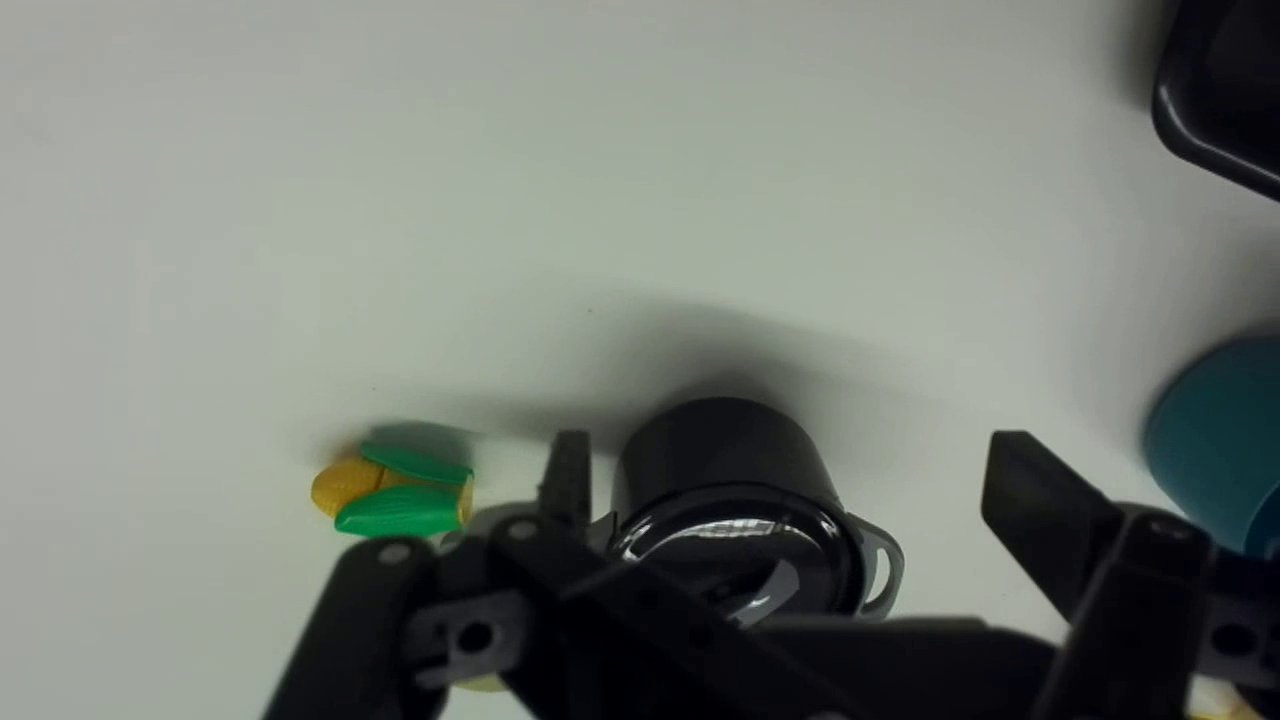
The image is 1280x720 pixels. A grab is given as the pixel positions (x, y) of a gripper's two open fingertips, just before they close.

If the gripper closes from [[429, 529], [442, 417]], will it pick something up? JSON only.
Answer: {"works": true}

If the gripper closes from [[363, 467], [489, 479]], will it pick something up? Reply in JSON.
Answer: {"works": false, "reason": "finger_hits_object"}

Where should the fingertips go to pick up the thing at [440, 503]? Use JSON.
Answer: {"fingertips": [[305, 480], [484, 468]]}

